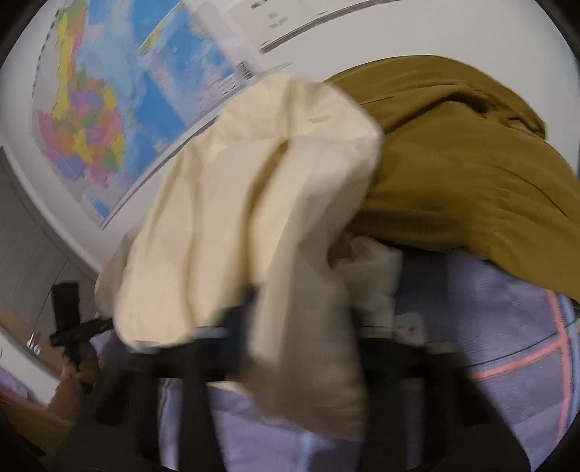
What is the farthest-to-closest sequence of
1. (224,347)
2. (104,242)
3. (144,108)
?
(104,242) > (144,108) > (224,347)

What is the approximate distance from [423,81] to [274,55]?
199 millimetres

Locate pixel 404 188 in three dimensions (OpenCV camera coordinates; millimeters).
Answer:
(66, -27, 114)

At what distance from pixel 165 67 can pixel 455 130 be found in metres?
0.40

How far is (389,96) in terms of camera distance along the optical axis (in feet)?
0.49

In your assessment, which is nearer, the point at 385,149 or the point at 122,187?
the point at 385,149

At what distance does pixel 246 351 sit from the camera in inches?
2.76

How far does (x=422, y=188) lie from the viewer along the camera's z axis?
109 mm

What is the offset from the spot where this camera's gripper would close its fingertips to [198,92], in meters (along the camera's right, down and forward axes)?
(-0.149, -0.266, 0.157)

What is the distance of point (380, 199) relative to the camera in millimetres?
121

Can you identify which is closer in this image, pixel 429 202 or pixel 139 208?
pixel 429 202

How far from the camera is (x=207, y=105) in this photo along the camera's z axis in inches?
11.92

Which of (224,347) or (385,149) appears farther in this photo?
(385,149)

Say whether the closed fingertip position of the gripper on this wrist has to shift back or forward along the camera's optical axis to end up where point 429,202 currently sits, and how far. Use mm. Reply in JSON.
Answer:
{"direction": "back", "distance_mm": 25}

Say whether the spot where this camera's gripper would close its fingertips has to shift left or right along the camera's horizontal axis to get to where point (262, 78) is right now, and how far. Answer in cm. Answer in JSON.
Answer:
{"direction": "left", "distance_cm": 4.0}

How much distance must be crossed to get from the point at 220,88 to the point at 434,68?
0.29 m

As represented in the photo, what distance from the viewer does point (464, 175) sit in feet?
0.32

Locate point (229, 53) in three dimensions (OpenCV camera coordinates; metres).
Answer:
(-0.086, -0.258, 0.234)

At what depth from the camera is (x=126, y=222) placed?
2.080 ft

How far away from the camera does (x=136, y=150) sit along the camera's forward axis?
0.39 m

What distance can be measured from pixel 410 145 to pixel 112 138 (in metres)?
0.59

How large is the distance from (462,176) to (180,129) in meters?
0.42

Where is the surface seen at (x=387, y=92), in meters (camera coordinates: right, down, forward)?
(0.085, -0.123, 0.152)

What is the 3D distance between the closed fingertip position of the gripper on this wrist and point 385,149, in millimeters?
112

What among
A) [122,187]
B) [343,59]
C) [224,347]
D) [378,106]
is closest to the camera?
[224,347]

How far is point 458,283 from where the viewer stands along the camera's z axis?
9.8cm

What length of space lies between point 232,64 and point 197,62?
0.199 feet
